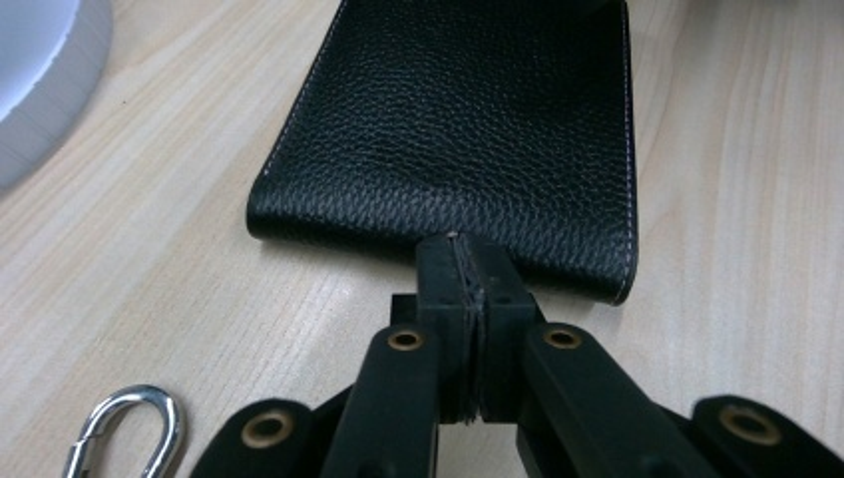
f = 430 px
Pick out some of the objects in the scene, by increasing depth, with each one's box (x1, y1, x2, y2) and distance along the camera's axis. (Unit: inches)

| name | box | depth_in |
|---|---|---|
| silver metal carabiner | [64, 384, 183, 478] | 3.9 |
| black leather wallet | [247, 0, 637, 303] | 4.8 |
| white round container | [0, 0, 111, 189] | 5.2 |

